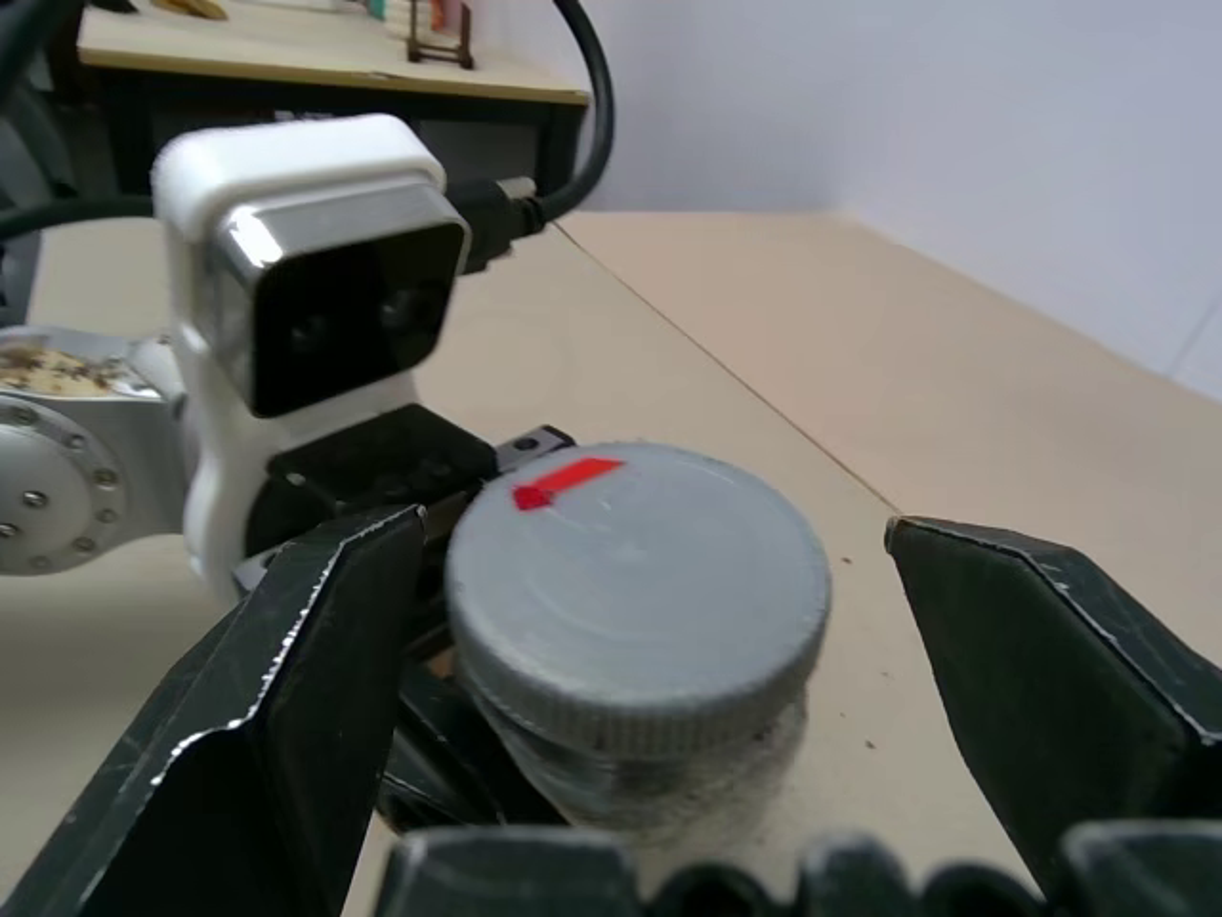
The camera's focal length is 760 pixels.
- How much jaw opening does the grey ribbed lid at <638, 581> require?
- 47 mm
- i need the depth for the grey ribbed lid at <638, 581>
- 95 mm
